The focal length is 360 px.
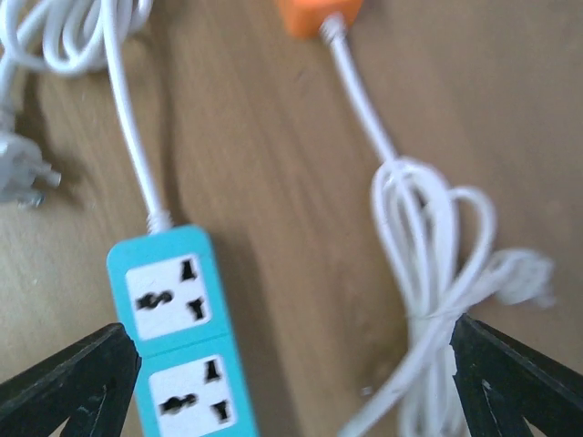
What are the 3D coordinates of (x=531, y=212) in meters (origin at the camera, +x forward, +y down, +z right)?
(0.239, -0.005, 0.161)

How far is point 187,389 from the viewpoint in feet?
0.538

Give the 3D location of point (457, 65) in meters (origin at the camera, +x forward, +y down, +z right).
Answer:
(0.244, -0.107, 0.114)

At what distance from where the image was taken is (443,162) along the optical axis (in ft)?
0.765

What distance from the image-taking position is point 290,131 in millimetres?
219

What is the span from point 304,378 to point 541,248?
179 mm

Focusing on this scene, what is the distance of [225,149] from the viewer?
8.34 inches

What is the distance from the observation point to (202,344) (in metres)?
0.168

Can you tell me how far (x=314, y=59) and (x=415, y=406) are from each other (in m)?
0.218

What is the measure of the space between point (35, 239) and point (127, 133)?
0.077 m

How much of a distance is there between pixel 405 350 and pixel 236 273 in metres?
0.111

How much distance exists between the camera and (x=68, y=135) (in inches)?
7.83

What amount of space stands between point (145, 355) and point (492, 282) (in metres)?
0.190

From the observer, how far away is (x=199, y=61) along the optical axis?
21.6cm

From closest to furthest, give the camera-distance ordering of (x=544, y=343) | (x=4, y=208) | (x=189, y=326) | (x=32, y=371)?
(x=32, y=371), (x=189, y=326), (x=4, y=208), (x=544, y=343)

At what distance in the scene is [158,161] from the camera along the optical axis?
20.5cm

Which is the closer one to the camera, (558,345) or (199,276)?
(199,276)

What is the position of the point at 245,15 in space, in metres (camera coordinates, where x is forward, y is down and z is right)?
(0.224, -0.130, -0.030)

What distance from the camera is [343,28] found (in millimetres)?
228

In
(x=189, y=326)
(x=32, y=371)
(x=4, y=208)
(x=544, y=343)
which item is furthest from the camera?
(x=544, y=343)

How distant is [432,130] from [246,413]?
20.1 centimetres

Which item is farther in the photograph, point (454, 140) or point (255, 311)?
point (454, 140)

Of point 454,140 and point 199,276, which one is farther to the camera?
point 454,140
